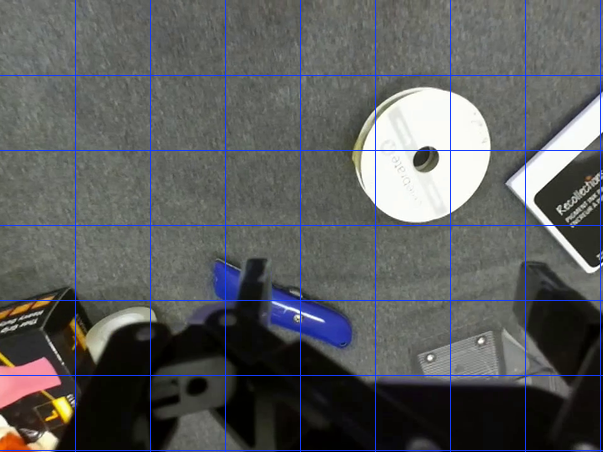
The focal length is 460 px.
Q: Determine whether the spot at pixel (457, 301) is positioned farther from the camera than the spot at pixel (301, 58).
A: Yes
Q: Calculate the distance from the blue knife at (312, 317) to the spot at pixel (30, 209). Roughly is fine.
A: 239 millimeters
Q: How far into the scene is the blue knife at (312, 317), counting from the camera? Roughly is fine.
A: 399 millimeters
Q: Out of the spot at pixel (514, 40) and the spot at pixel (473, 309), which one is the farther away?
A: The spot at pixel (473, 309)
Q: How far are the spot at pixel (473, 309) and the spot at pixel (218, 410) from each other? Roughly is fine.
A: 372 millimeters
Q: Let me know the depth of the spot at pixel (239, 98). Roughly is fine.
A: 341 millimeters
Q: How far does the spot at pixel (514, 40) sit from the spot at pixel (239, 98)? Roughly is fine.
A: 211 millimeters
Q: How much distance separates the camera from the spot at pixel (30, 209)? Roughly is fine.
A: 357 millimeters
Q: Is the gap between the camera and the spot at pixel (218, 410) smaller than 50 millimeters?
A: No
